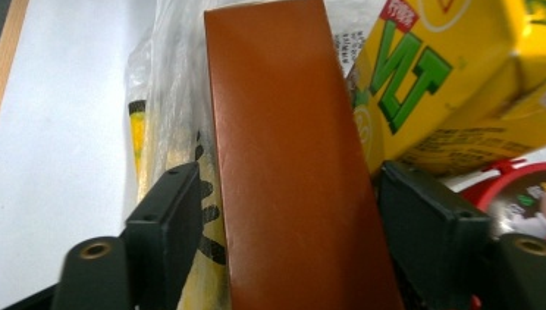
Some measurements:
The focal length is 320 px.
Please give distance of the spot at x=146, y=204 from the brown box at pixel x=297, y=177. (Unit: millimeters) Best guess: 40 millimeters.
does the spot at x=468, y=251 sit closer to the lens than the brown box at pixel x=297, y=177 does yes
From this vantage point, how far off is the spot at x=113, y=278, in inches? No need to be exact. Its depth is about 2 inches.
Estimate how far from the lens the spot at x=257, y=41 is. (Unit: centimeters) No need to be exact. The spot at x=257, y=41 sits about 10 centimeters away.
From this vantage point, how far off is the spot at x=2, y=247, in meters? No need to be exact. 0.13 meters, roughly.
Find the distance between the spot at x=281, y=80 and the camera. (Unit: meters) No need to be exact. Depth: 0.10 meters.
